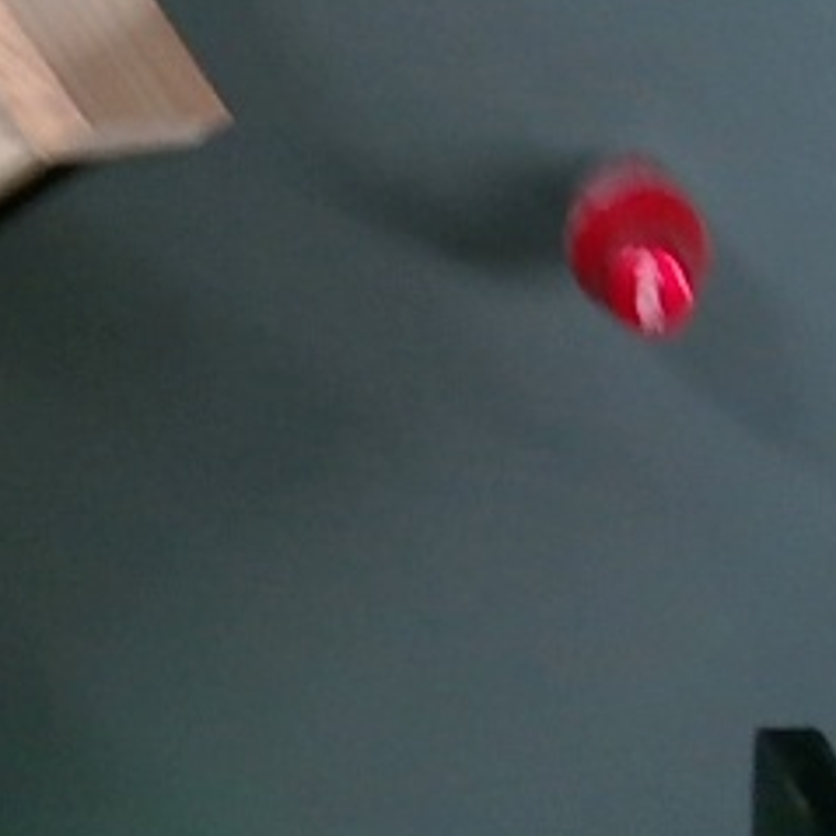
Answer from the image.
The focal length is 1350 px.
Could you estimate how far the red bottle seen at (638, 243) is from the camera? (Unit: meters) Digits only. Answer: 0.449
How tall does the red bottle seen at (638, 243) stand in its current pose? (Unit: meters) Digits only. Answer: 0.174
